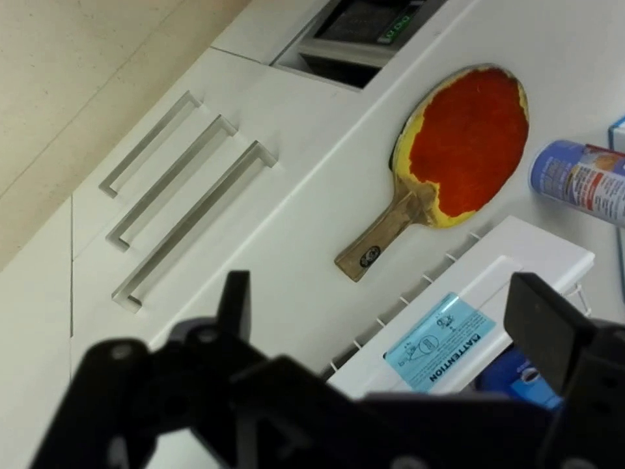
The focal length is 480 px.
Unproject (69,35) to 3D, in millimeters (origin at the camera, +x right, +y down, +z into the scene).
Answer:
(-580, -475, 1114)

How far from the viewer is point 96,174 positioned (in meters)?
1.093

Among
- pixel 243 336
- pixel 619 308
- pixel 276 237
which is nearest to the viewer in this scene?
pixel 243 336

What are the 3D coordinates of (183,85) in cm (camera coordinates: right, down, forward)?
(-29.5, -34.0, 107.4)

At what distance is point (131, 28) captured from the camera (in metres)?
1.165

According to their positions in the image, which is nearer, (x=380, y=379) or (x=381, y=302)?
(x=380, y=379)

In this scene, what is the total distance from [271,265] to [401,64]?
0.222 meters

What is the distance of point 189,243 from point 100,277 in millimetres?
230

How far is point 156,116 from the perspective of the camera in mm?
1061

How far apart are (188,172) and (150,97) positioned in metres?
0.688

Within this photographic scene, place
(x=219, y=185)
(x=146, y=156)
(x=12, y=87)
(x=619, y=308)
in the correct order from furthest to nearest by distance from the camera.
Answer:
(x=12, y=87), (x=146, y=156), (x=619, y=308), (x=219, y=185)

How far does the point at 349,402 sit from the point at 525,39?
486mm

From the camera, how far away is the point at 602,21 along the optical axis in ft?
1.668

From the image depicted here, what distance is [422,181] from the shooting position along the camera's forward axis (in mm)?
477

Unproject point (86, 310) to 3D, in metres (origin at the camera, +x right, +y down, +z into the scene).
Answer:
(-0.308, 0.104, 0.637)

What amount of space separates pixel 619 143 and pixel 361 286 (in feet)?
1.163

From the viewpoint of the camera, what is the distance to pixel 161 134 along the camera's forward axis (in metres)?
0.889

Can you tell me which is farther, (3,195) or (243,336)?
(3,195)

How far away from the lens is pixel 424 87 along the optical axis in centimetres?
44.7

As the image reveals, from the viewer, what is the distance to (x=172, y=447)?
48.7 centimetres

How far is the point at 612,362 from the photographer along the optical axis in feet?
0.335

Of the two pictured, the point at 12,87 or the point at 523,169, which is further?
the point at 12,87

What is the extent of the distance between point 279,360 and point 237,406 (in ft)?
0.040
